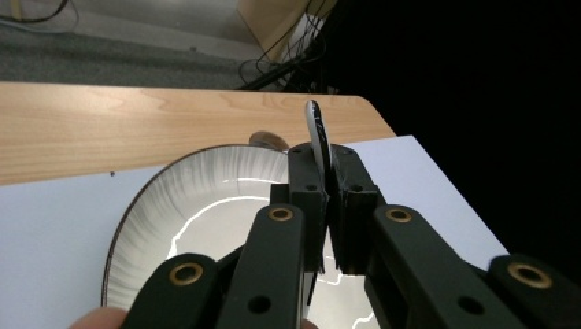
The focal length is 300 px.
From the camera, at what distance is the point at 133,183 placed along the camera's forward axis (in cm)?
18.9

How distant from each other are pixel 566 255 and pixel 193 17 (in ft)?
6.264

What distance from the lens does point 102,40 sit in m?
1.239

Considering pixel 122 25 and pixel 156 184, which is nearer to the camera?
pixel 156 184

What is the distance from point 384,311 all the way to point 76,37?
4.968 feet

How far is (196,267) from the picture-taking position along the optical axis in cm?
6.0

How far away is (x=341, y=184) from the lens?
0.085 m

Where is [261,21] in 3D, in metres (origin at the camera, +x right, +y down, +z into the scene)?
(-0.182, -0.881, 1.820)

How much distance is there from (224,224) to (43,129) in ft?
0.469

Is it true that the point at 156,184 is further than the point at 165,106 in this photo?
No

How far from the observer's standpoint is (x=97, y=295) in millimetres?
146

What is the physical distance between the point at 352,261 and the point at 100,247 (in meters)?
0.142

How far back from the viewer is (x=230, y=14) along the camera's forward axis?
6.296 feet

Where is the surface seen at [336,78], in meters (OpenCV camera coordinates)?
(0.199, -0.373, 1.291)

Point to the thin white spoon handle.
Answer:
[315,130]

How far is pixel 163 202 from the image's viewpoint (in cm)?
16.9

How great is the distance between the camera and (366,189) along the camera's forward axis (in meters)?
0.081

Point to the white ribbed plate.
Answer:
(207,199)

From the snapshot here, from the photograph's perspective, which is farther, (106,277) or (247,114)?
(247,114)
